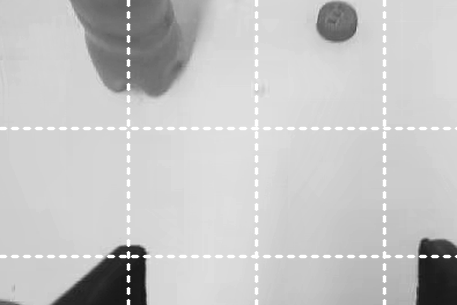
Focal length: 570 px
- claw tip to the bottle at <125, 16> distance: 0.24 m.
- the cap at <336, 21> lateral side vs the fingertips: Right.
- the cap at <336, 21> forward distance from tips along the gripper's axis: 0.31 m.
